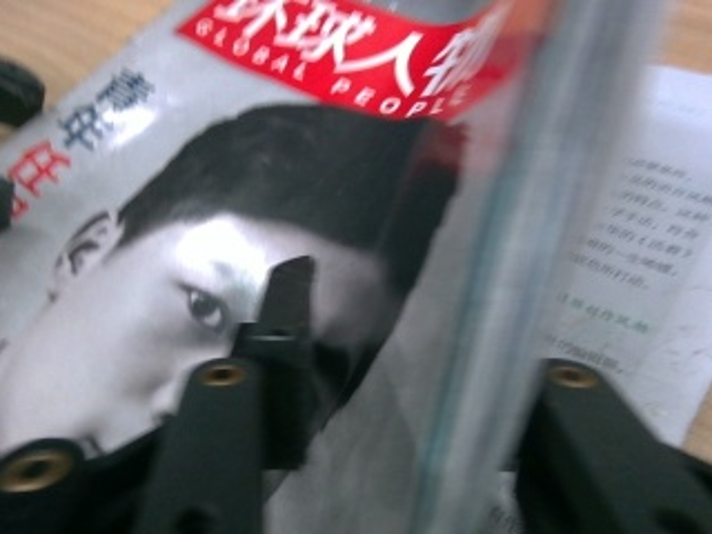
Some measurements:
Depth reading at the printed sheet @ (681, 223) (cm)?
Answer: 12.9
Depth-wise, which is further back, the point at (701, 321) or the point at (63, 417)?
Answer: point at (701, 321)
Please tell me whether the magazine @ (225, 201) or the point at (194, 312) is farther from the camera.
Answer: magazine @ (225, 201)
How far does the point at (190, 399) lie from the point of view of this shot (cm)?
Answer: 6.3
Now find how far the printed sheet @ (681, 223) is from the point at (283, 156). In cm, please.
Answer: 10.8
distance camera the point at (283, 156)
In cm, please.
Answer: 14.2
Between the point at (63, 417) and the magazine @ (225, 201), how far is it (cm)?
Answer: 6.5
